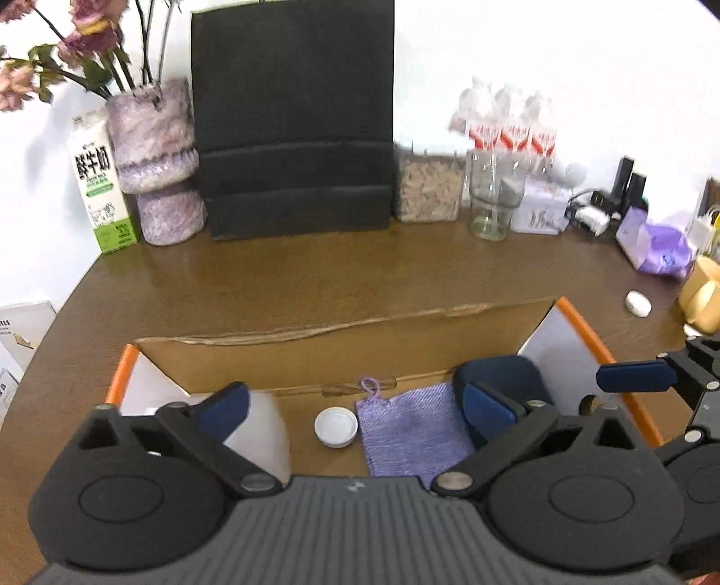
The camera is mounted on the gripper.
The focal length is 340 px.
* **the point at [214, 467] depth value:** 63 millimetres
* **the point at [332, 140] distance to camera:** 390 millimetres
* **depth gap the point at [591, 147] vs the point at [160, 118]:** 182 millimetres
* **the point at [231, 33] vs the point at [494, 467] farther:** The point at [231, 33]
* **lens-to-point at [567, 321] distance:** 225 millimetres
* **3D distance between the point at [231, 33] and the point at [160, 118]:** 140 millimetres
